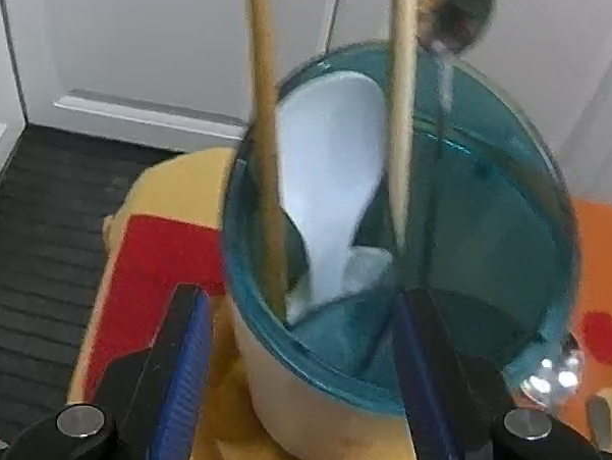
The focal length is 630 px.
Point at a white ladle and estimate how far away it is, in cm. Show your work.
Location: (333, 122)
Edge pixels: (331, 73), (331, 299)
Size in pixels = 299 − 73 = 226 px
Real size ≈ 8.4 cm
Distance = focal length × real size ÷ size in pixels = 630 × 8.4 ÷ 226 = 23.4 cm
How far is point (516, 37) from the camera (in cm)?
74.4
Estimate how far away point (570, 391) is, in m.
0.280
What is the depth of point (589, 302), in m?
0.330
